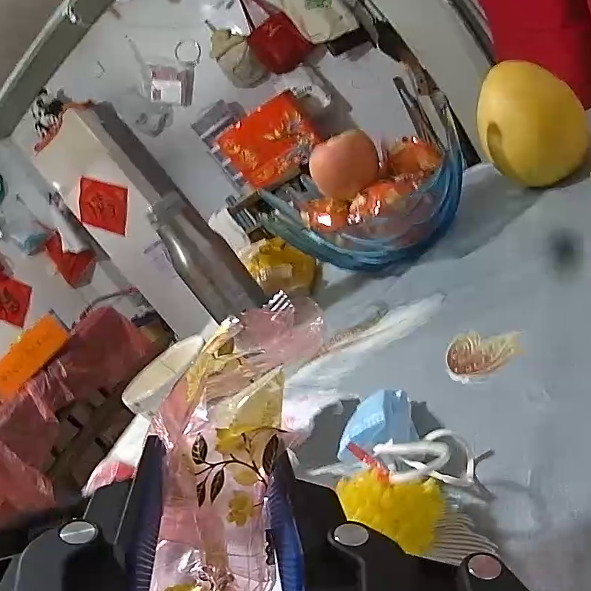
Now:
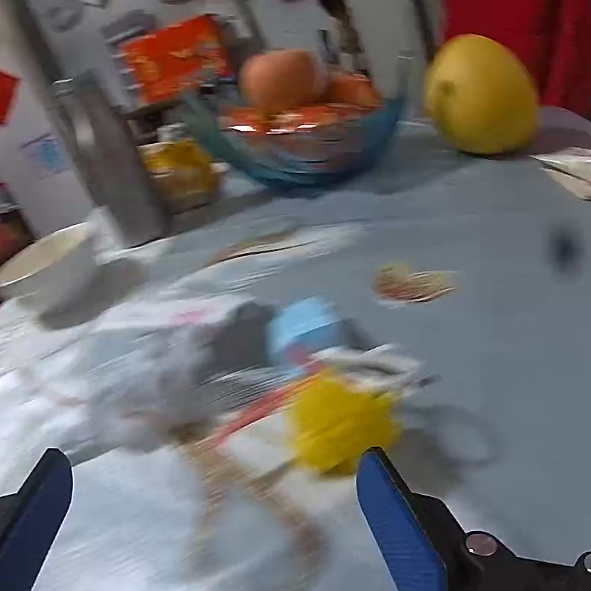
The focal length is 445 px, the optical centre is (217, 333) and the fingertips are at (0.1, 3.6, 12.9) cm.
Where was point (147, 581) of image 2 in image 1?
out of view
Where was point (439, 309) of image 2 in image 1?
[504, 376]
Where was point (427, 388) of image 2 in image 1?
[481, 465]
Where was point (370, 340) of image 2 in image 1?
[432, 424]
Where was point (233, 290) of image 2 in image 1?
[323, 388]
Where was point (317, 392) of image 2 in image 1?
[356, 489]
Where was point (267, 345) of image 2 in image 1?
[340, 444]
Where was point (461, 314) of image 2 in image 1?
[527, 377]
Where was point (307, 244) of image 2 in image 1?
[389, 328]
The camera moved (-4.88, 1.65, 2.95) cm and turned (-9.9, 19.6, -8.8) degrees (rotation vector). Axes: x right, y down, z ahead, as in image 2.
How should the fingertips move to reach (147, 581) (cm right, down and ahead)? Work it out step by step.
Same point in image 1: out of view, so can't triangulate
Depth by eye ≈ 17.2 cm
Right of the camera ≈ -3.1 cm
Down from the camera ≈ 10.9 cm
From the fingertips = (right, down, depth) - fingertips = (-3.1, 10.9, 17.2) - (0.1, 3.6, 12.9) = (-3.2, 7.3, 4.3) cm
Is that point where the fingertips would close? no
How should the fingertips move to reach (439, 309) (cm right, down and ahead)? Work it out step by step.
Same point in image 1: (504, 376)
Lens distortion: too large to triangulate
Depth by eye ≈ 23.9 cm
Right of the camera ≈ 13.1 cm
Down from the camera ≈ -1.4 cm
From the fingertips = (right, down, depth) - fingertips = (13.1, -1.4, 23.9) - (0.1, 3.6, 12.9) = (13.0, -5.0, 11.0) cm
Is that point where the fingertips would close? no
